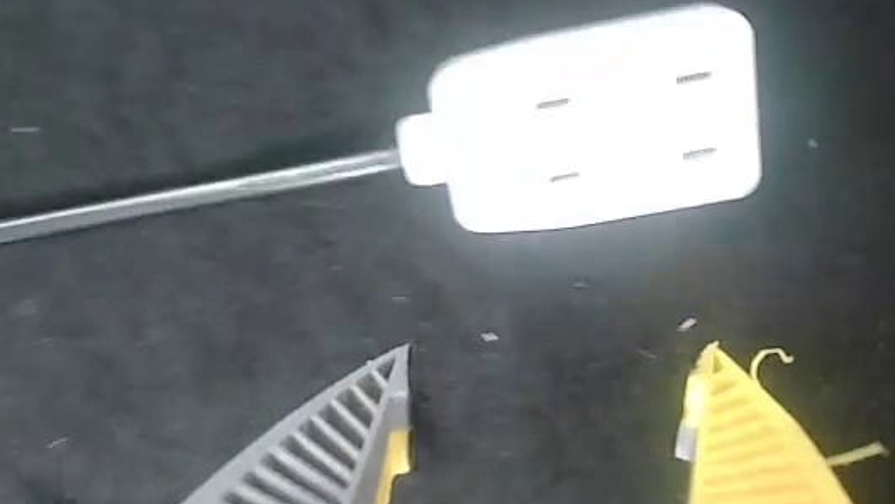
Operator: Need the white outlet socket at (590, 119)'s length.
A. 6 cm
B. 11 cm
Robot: A. 6 cm
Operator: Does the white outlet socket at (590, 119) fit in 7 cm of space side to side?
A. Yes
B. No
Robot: A. Yes
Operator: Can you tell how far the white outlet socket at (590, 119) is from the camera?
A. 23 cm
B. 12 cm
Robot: B. 12 cm
